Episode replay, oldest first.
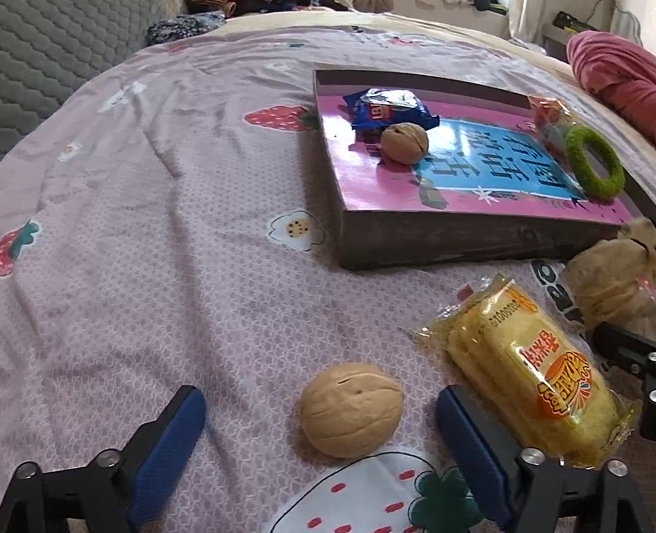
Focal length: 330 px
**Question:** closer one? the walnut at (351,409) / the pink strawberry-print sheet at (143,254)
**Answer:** the walnut

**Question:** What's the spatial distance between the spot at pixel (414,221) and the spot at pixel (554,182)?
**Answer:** about 7 inches

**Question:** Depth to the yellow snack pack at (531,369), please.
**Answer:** about 4 inches

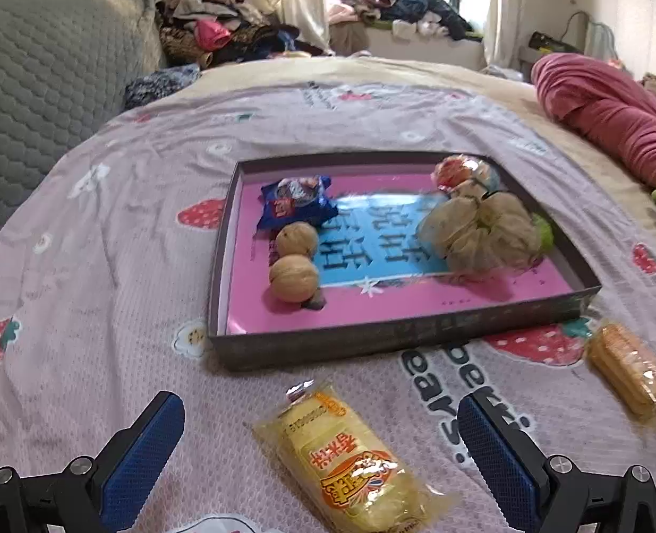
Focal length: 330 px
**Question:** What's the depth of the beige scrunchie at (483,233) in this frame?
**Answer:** about 9 inches

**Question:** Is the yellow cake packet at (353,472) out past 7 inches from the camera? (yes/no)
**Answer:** no

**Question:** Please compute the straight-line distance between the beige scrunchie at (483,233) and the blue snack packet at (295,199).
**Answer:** about 6 inches

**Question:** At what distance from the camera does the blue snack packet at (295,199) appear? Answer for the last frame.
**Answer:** about 11 inches

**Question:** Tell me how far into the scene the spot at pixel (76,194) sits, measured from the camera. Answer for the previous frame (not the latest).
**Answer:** about 8 inches

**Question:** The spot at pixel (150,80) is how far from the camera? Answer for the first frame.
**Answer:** about 15 inches

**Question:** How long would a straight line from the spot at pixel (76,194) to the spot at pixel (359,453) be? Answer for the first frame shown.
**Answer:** about 10 inches

